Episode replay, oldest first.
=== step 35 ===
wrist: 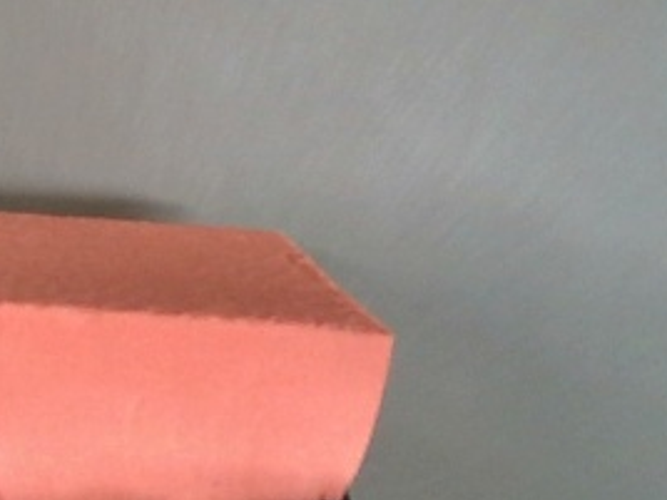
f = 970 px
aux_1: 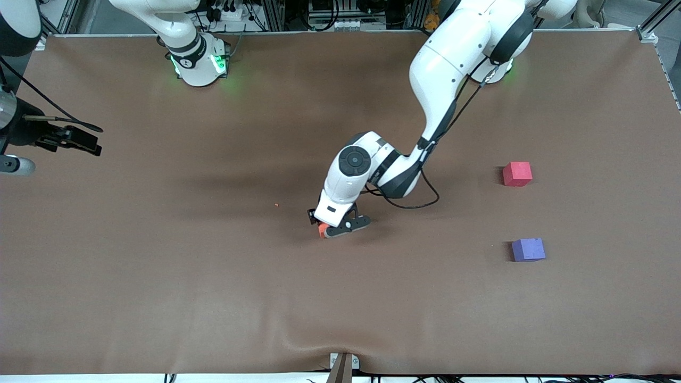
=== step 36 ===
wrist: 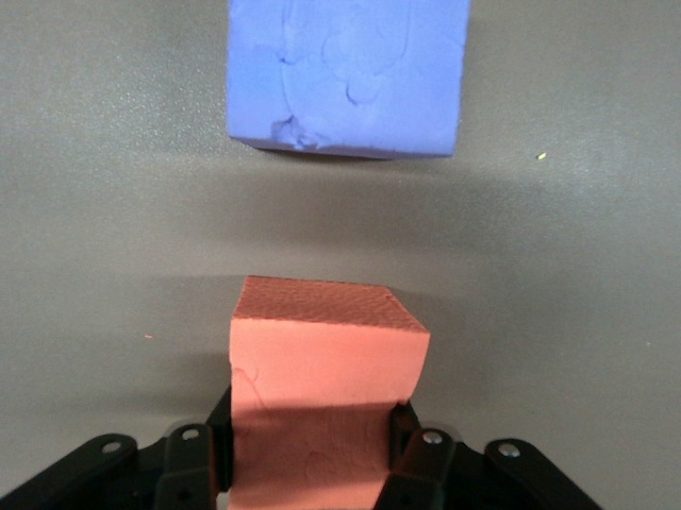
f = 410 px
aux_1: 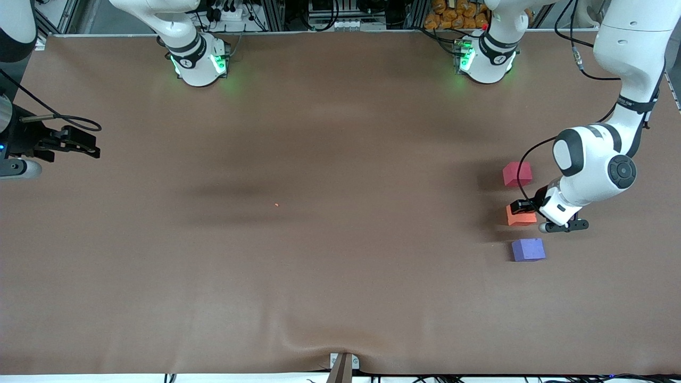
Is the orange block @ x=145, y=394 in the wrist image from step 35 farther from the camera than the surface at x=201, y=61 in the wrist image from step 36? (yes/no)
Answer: no
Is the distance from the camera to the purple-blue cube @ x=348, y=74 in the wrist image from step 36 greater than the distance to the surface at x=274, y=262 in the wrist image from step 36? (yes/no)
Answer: no
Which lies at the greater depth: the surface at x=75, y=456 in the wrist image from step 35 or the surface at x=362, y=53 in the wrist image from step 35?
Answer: the surface at x=362, y=53 in the wrist image from step 35
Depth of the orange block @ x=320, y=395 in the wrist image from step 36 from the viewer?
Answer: 124 mm
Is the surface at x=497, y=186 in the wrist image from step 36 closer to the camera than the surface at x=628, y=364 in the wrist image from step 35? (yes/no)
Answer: yes
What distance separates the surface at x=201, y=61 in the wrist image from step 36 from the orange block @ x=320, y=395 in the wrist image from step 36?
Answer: 125 mm
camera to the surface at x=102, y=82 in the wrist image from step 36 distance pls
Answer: 149 mm
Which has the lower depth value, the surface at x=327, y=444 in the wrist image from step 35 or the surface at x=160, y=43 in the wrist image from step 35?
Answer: the surface at x=327, y=444 in the wrist image from step 35
